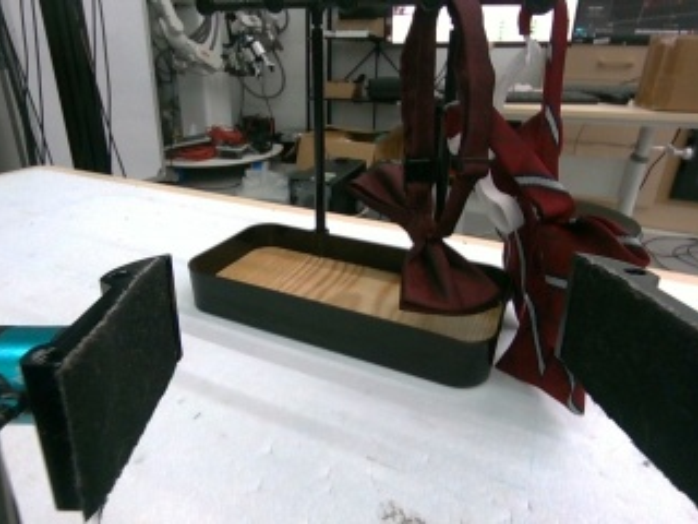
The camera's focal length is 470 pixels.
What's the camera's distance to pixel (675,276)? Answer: approx. 402 millimetres
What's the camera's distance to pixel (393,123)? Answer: approx. 3078 millimetres
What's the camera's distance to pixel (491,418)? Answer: approx. 230 millimetres
